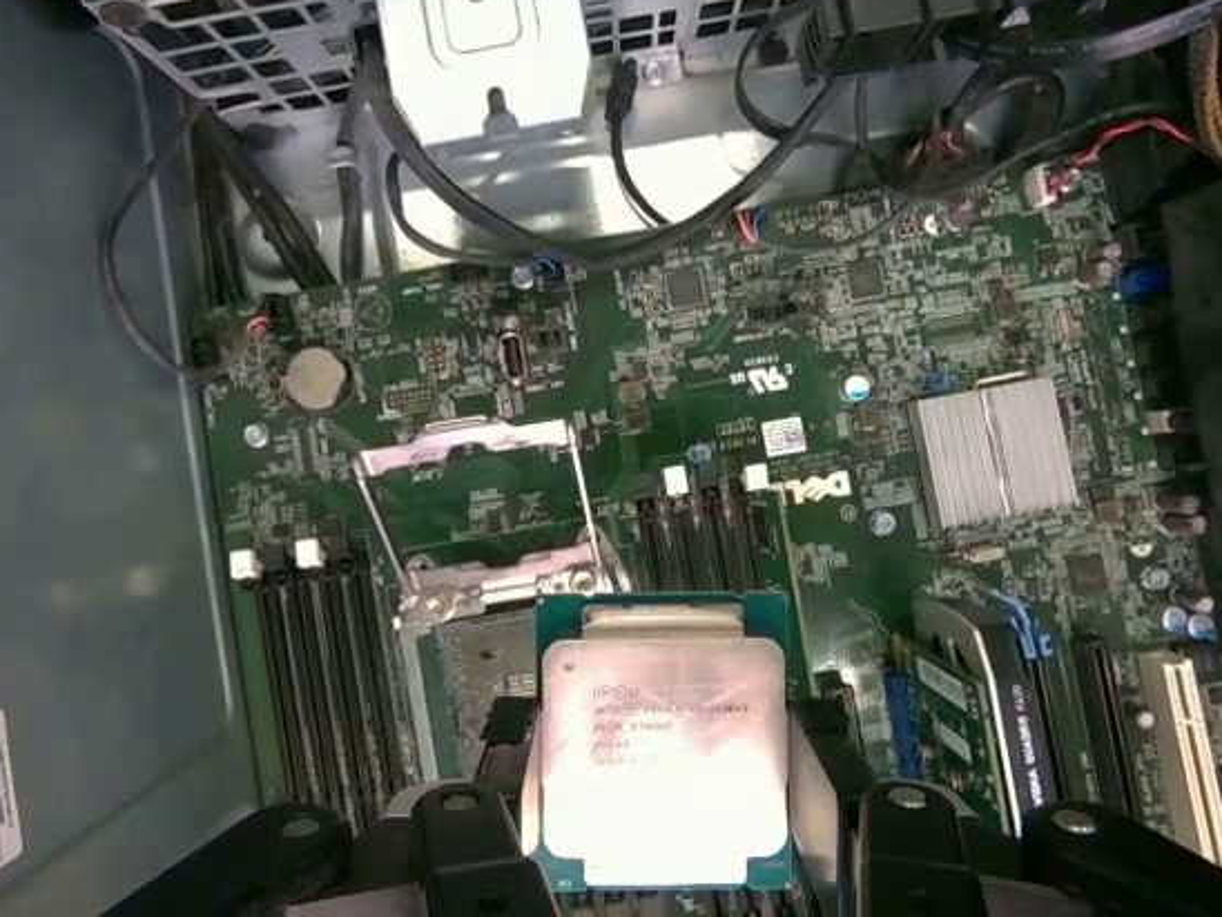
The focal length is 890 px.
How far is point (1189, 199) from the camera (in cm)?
24.8
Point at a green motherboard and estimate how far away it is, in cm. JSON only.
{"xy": [694, 420], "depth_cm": 28.6}
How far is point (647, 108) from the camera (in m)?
0.306
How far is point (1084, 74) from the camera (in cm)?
27.8
